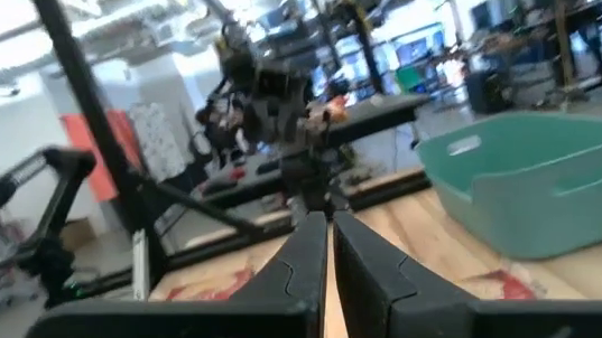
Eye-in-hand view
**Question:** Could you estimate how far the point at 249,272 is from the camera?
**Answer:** 24.4 inches

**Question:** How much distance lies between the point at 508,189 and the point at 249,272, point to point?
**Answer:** 16.4 inches

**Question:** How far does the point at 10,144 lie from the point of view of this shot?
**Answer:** 160.2 inches

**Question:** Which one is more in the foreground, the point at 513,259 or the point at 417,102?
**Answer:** the point at 513,259

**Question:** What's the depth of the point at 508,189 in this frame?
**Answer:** 15.5 inches

